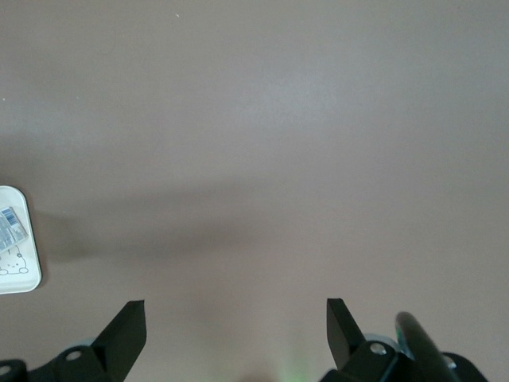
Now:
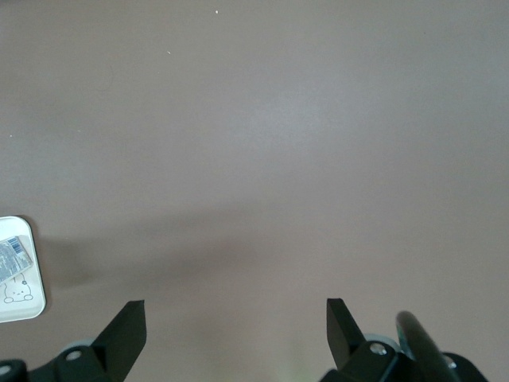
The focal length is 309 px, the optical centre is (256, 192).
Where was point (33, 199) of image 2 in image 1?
[28, 169]
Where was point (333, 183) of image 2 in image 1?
[346, 167]
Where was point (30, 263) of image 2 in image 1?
[25, 235]
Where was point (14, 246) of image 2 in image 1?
[8, 217]
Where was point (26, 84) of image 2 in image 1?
[20, 43]
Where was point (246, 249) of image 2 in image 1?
[251, 232]
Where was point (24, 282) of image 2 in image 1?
[19, 255]
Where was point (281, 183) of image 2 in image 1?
[291, 164]
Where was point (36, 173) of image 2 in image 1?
[32, 141]
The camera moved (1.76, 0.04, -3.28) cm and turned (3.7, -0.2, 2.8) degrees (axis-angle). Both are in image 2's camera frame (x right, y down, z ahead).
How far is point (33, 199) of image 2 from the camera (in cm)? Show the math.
In image 1: (28, 169)
Lens distortion: small
Without the rotation = (28, 169) rotated by (-3.7, 0.2, -2.8) degrees = (30, 200)
Disparity in x = 30 - 33 = -3 px, too small to triangulate
Depth by eye ≈ 63.0 cm
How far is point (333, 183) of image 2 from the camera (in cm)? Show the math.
In image 1: (346, 167)
Lens distortion: small
Without the rotation = (346, 167) rotated by (-3.7, 0.2, -2.8) degrees = (346, 183)
Disparity in x = 346 - 333 = 13 px
Pixels from centre = 346 - 256 = 90 px
Depth = (focal length × move right - pixels from centre × move ahead) / disparity = (309 × 1.76 - 90 × (-3.28)) / 13 = (543.84 - (-295.2)) / 13 = 839.04 / 13 = 64.5 cm
